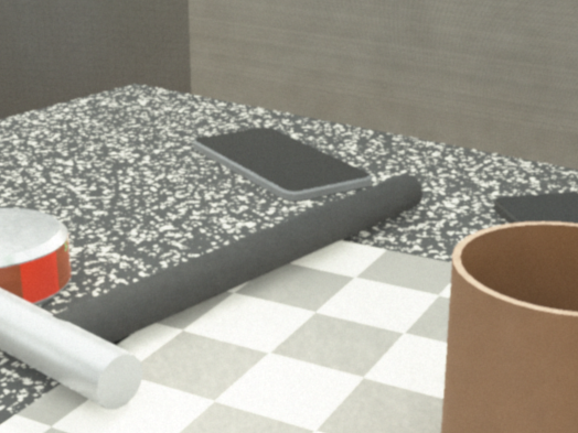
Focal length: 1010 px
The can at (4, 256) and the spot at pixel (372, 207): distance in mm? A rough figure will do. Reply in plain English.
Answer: Straight-line distance, the can at (4, 256) to the spot at pixel (372, 207): 237 millimeters.
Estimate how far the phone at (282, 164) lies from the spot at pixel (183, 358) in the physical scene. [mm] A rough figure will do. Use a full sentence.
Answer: The segment joining the spot at pixel (183, 358) and the phone at (282, 164) has a length of 299 millimeters.
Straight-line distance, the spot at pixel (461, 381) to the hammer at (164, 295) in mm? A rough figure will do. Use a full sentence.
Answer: As the crow flies, the spot at pixel (461, 381) to the hammer at (164, 295) is 198 millimeters.
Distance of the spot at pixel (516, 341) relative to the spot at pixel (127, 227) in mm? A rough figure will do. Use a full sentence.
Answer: The real-world distance between the spot at pixel (127, 227) and the spot at pixel (516, 341) is approximately 375 millimeters.
